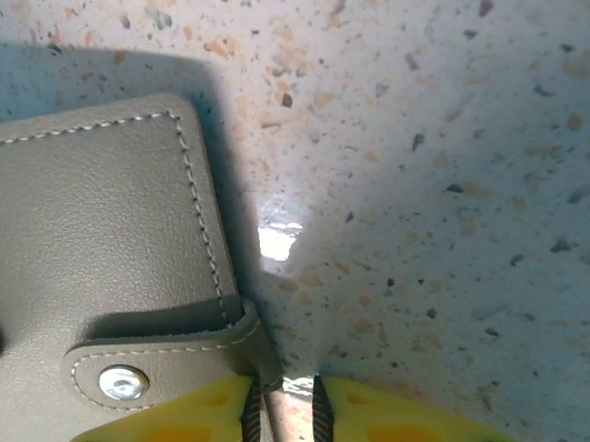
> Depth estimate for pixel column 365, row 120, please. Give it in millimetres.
about 68 millimetres
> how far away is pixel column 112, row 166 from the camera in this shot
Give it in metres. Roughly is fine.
about 0.08 metres
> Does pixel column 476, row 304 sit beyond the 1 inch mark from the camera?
yes
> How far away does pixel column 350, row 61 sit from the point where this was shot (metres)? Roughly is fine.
about 0.07 metres
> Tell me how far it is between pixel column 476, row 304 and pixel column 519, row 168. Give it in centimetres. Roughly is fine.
about 2 centimetres
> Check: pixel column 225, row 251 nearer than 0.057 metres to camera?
no
